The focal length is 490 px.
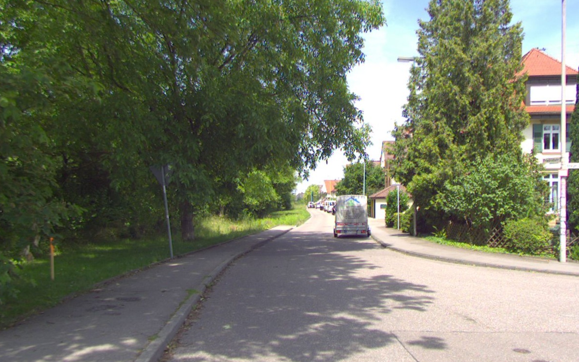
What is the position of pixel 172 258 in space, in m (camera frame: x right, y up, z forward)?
(-3.33, -2.14, 13.70)

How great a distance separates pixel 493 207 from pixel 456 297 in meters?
8.58

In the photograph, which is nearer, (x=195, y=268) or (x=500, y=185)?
(x=195, y=268)

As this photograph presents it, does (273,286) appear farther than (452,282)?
No

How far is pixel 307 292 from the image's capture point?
352 inches

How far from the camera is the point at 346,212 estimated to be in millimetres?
24462

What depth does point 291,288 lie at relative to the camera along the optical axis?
9265 mm

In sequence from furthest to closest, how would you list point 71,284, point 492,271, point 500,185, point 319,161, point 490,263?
point 500,185 > point 319,161 > point 490,263 > point 492,271 > point 71,284

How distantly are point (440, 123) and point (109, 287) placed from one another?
14996 mm

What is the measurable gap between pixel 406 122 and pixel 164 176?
1262 centimetres

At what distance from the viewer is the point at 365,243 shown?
20.1 meters

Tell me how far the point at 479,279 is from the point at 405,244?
717 cm

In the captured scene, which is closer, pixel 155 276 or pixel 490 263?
pixel 155 276

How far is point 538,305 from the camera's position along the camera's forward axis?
830 centimetres

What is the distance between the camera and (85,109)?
1420 centimetres

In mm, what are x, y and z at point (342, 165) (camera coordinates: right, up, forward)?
(8192, 2238, 75184)

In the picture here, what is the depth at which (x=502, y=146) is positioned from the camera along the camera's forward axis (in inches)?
774

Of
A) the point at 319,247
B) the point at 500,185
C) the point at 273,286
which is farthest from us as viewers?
the point at 319,247

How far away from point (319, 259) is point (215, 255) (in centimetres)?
317

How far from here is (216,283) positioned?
9793 mm

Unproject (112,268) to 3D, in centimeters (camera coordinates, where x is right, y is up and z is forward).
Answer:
(-404, -192, 1089)

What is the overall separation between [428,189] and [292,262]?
8.81 metres

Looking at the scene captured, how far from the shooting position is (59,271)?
10.3 m
